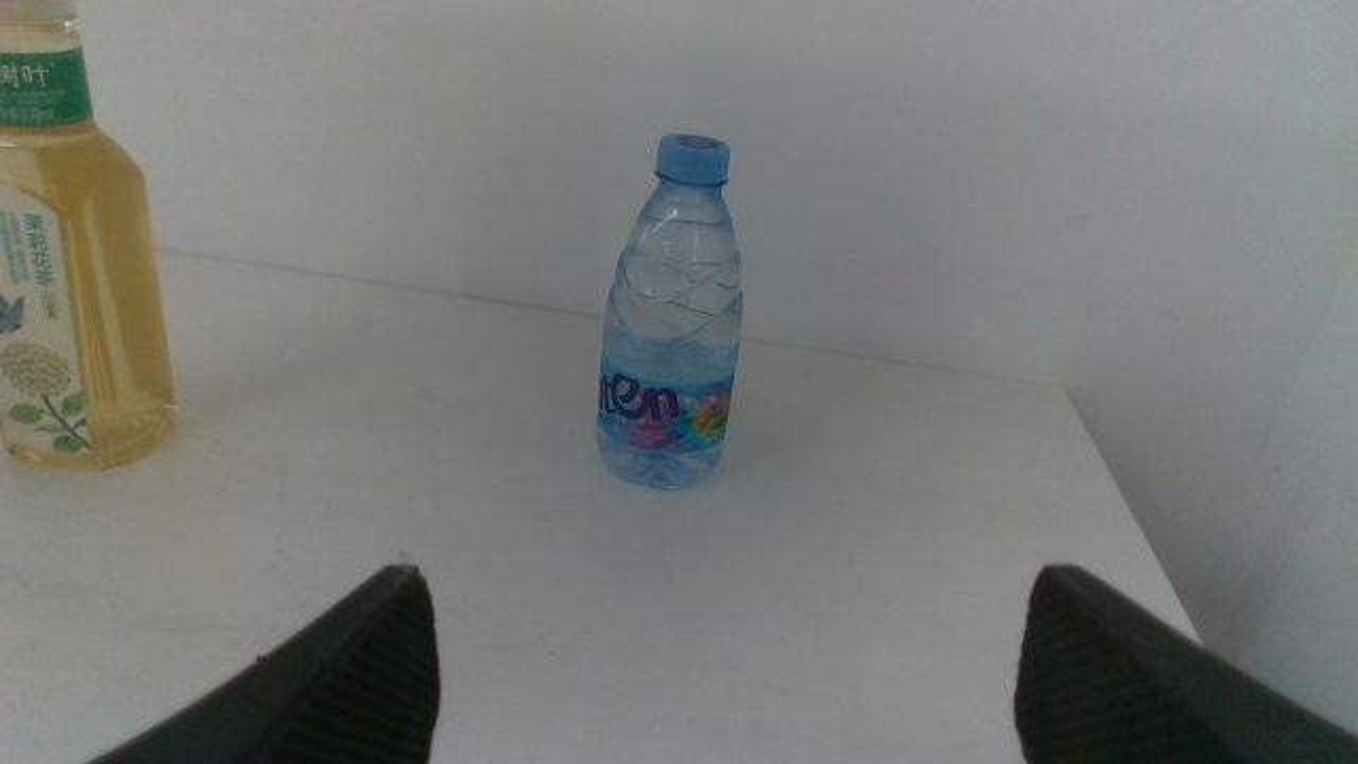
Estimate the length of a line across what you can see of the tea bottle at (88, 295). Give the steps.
Real span: about 16.3 cm
Edge pixels: (88, 81), (88, 465)
Span in the image = 465 - 81 = 384 px
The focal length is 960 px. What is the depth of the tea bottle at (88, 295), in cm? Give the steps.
Distance = focal length * real span / span in the image = 960 * 16.3 / 384 = 40.8 cm
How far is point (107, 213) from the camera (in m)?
0.388
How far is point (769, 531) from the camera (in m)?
0.457
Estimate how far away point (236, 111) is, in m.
0.621
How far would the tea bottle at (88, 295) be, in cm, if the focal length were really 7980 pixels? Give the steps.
Distance = focal length * real span / span in the image = 7980 * 16.3 / 384 = 338.7 cm
